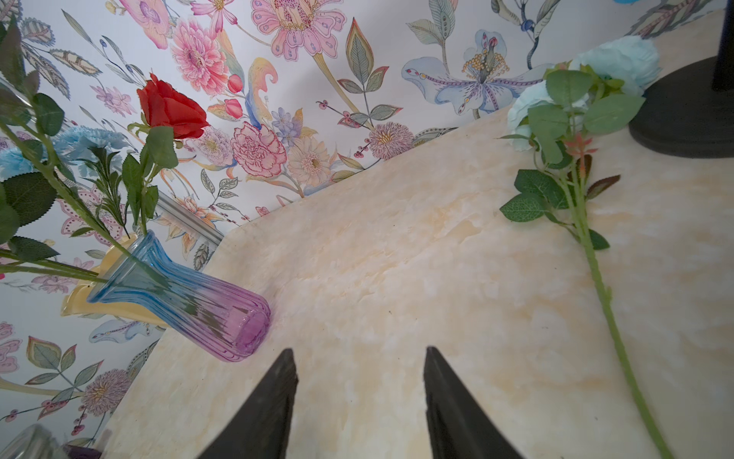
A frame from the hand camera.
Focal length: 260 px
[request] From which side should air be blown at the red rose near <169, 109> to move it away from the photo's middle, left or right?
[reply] Right
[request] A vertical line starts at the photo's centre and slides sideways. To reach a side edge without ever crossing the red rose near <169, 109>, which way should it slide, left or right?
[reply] Right
